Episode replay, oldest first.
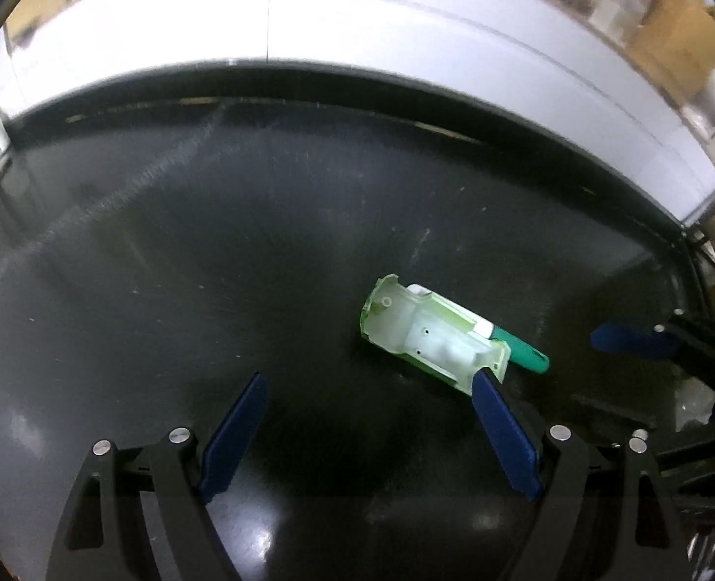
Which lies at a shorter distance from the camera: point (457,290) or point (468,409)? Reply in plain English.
Point (468,409) is in front.
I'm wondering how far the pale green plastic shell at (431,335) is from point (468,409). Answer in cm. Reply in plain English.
About 5.1 centimetres apart.
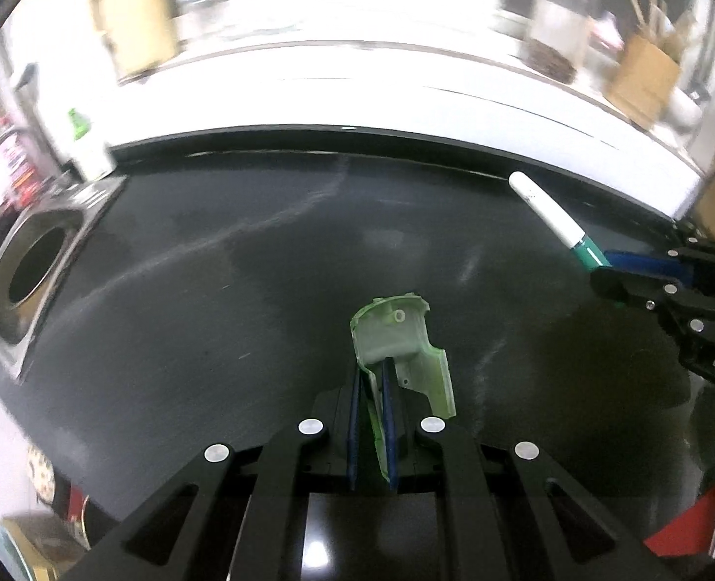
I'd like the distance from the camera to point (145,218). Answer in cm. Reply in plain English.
Close to 34.5 centimetres.
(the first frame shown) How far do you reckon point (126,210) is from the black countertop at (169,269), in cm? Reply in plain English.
Roughly 7.3 centimetres.
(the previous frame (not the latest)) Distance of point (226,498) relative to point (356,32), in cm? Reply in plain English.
Approximately 33.1 centimetres.
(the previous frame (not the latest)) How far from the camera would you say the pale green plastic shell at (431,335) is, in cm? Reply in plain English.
I'd say 14.0 centimetres.
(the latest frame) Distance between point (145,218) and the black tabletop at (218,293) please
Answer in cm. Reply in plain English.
approx 20.3 centimetres
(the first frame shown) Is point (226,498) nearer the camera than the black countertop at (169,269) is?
Yep
